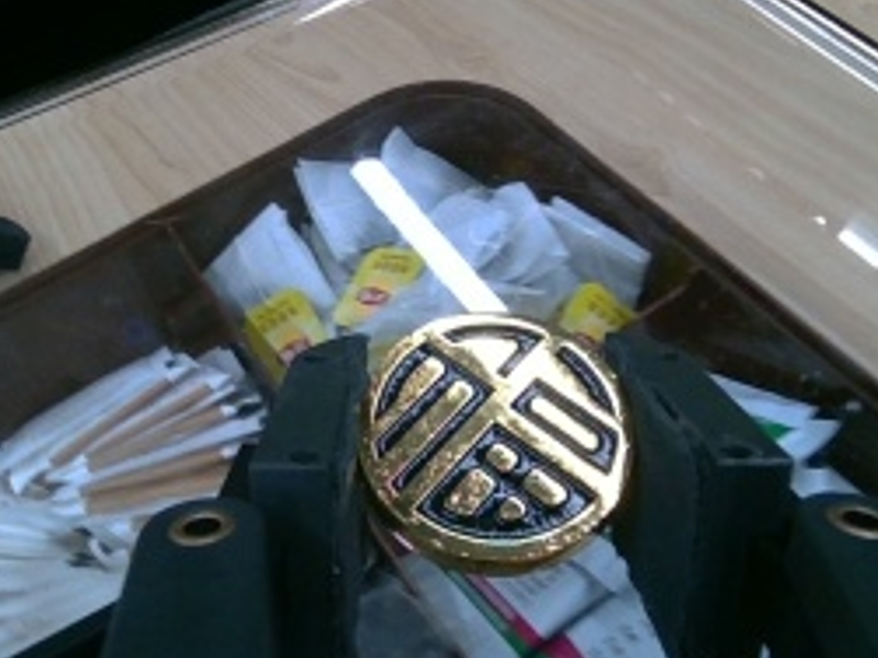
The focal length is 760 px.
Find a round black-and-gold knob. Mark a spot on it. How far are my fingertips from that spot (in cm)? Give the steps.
Where the fingertips would meet: pixel (478, 383), depth ≈ 11.2 cm
Round black-and-gold knob: pixel (494, 453), depth ≈ 8.8 cm
Ahead = object depth - fingertip depth = 8.8 - 11.2 = -2.4 cm
Right of the fingertips ≈ 0.0 cm
Down from the fingertips ≈ 0.7 cm
Total distance = sqrt(ahead^2 + right^2 + down^2) = sqrt((-2.4)^2 + 0.0^2 + 0.7^2) = 2.5 cm
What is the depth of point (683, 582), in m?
0.076
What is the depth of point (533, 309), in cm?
23.8
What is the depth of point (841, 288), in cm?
28.8
